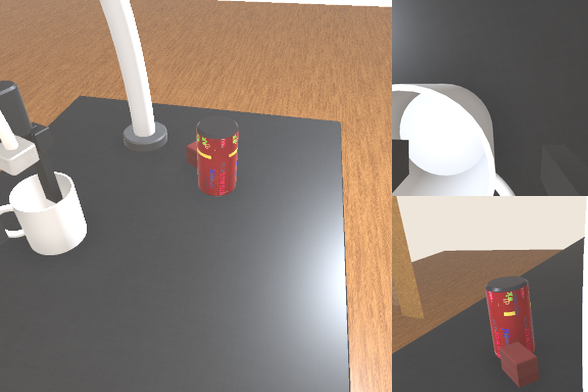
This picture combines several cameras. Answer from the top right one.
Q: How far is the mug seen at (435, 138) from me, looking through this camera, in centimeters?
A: About 17.4 cm.
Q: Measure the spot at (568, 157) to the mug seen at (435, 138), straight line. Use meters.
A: About 0.119 m.
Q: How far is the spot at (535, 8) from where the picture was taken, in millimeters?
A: About 170 mm.
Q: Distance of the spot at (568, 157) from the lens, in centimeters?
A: About 9.7 cm.
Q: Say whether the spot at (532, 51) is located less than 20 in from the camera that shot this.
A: Yes.
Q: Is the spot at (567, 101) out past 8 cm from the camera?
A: Yes.
